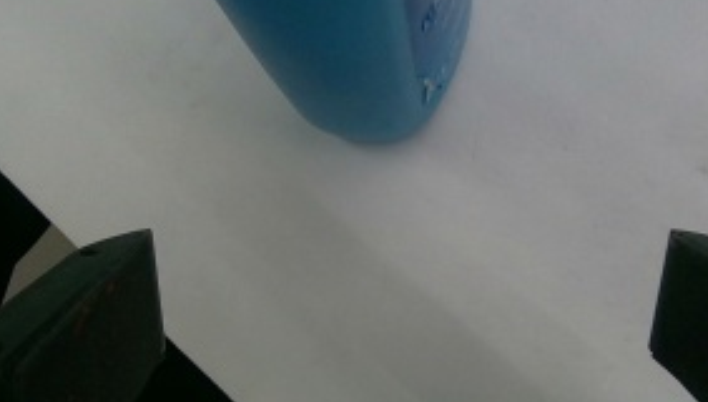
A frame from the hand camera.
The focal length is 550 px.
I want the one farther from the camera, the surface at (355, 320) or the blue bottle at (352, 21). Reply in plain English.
As for the surface at (355, 320) and the blue bottle at (352, 21), the farther away is the surface at (355, 320).
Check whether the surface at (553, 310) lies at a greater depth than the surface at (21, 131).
No.
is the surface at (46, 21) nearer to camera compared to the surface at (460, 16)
No.
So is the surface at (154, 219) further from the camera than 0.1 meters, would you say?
Yes.
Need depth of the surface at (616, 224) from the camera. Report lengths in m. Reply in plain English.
From the look of it, the surface at (616, 224) is 0.155 meters from the camera.
